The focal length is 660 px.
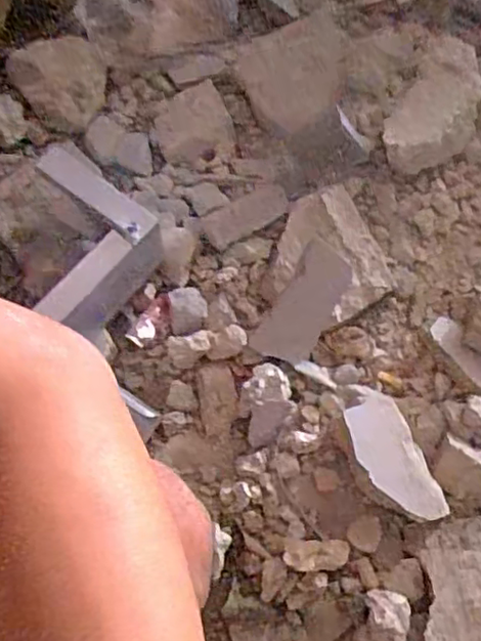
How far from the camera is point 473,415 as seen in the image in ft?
2.076

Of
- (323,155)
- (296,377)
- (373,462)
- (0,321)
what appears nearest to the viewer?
(0,321)

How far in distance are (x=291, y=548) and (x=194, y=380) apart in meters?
0.197

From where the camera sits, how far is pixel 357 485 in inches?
24.24

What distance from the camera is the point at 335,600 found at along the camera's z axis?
0.584 metres

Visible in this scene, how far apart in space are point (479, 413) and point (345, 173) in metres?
0.313

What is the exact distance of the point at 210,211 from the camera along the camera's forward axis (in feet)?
2.509

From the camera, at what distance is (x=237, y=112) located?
79.0 centimetres

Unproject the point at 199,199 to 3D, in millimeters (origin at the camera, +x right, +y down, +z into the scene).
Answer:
(-47, -137, 765)

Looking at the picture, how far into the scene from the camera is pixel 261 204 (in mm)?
762

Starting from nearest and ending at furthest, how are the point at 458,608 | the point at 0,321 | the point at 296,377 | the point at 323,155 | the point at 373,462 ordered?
the point at 0,321 → the point at 458,608 → the point at 373,462 → the point at 296,377 → the point at 323,155

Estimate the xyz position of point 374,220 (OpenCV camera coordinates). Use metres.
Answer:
(0.151, -0.112, 0.751)

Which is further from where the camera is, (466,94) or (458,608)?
(466,94)

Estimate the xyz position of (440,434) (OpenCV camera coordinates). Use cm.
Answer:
(19.9, 11.3, 64.3)

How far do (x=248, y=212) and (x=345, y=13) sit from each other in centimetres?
31.2

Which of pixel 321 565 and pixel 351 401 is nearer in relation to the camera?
pixel 321 565

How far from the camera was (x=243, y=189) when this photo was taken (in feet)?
2.529

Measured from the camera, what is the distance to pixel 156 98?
0.814 m

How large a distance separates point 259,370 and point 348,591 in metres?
0.227

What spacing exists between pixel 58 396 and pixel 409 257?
56.7 centimetres

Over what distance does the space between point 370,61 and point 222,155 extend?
205mm

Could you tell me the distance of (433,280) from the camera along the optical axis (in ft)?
2.409

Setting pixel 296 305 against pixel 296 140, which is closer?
pixel 296 305
